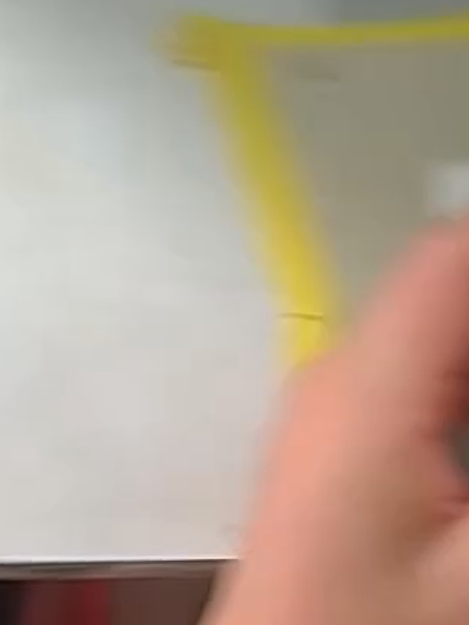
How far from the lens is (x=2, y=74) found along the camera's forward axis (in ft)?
0.925

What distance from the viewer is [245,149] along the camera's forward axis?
0.263m

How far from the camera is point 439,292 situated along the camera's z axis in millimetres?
184

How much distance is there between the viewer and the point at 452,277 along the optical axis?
0.604 ft

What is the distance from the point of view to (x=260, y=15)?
0.277 metres

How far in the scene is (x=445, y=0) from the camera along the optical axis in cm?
26.7

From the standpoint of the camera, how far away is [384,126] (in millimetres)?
258

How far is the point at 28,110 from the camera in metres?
0.280
